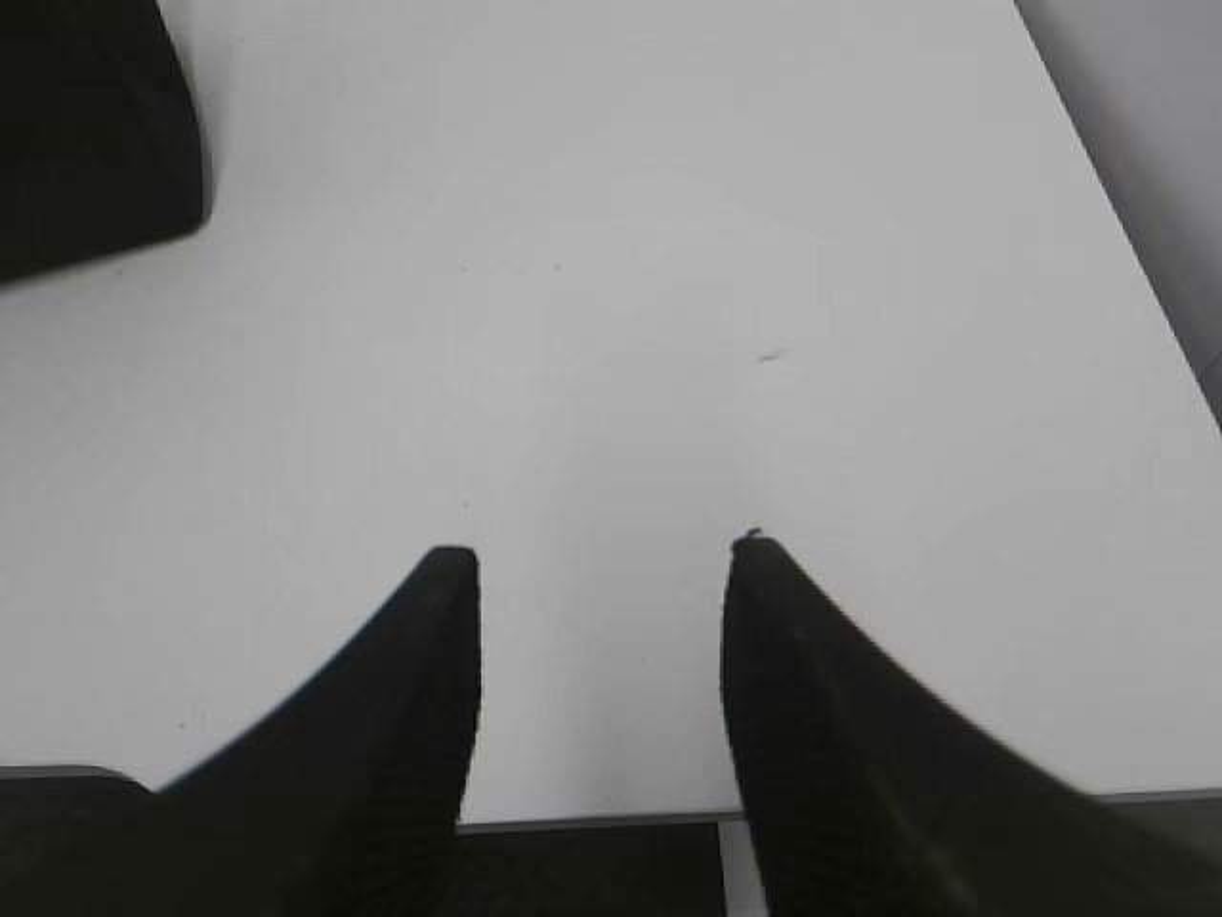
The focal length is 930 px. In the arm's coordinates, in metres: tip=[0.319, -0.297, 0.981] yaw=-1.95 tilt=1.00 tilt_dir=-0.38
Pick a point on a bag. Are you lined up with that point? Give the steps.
Bag: at (84, 117)
Going straight down, the gripper lands at: (603, 861)
Gap right in the picture ≈ -0.191 m
Gap up in the picture ≈ 0.251 m
Picture right, in the arm's axes = (cos(yaw), sin(yaw)) = (cos(-1.95), sin(-1.95)) = (-0.370, -0.929)
Picture up, in the arm's axes = (-sin(yaw), cos(yaw)) = (0.929, -0.370)
Move = gap right * picture right + gap up * picture up = -0.191 * (-0.370, -0.929) + 0.251 * (0.929, -0.370) = (0.304, 0.085) m
New position = tip + move = (0.319, -0.297) + (0.304, 0.085) = (0.623, -0.212) m
Distance to move = sqrt(0.304^2 + 0.085^2) = 0.316 m
Lined up (within 0.02 m)? 0.316 >= 0.02, so no
